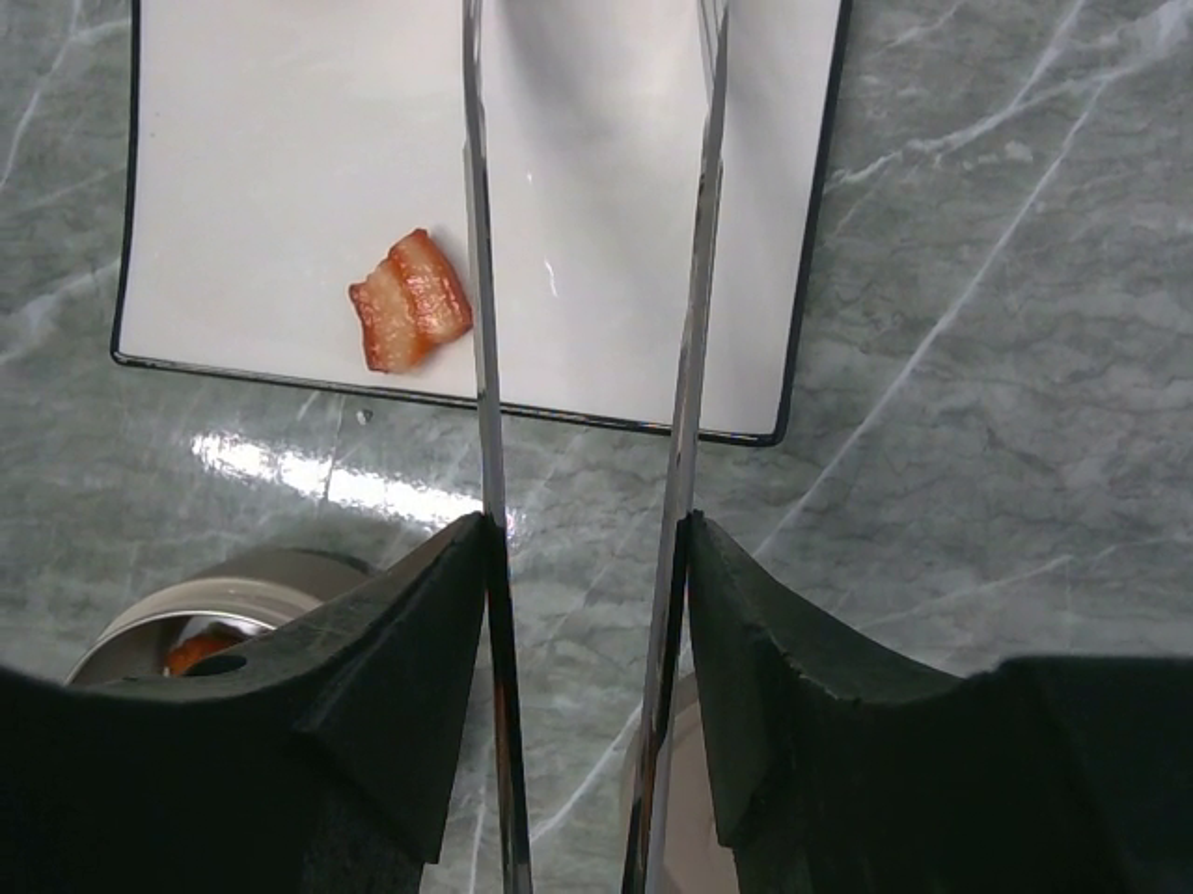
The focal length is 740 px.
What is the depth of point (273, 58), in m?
0.224
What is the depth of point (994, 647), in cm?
25.2
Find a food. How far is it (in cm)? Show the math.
Location: (412, 306)
Opposite edges: (364, 333), (455, 272)
Size in pixels = √((455 − 364)² + (333 − 272)²) = 110 px
Actual size ≈ 3.4 cm
Distance = focal length × actual size ÷ size in pixels = 740 × 3.4 ÷ 110 = 22.9 cm
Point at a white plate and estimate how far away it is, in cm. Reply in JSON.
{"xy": [301, 135], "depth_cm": 22.7}
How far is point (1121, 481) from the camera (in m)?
0.241
